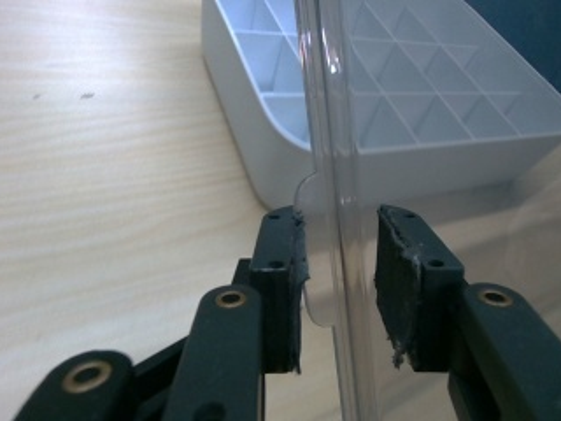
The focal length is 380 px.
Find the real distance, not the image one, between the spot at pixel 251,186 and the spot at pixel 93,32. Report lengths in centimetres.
Around 20.9 centimetres.
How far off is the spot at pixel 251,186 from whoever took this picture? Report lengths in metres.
0.296 metres from the camera.
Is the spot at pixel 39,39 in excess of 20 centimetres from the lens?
yes
